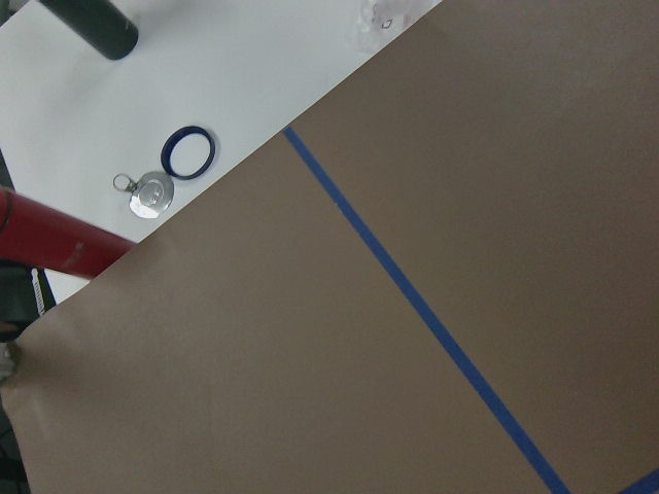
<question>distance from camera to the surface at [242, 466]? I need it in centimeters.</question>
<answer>39.4 centimeters.</answer>
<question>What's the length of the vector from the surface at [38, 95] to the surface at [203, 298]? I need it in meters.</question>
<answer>0.613 meters.</answer>
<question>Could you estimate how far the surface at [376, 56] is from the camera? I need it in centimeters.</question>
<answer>45.6 centimeters.</answer>
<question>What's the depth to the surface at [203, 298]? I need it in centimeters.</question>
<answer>44.5 centimeters.</answer>
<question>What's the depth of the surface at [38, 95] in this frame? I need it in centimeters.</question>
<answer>81.4 centimeters.</answer>
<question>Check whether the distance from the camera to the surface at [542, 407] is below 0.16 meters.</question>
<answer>No.</answer>
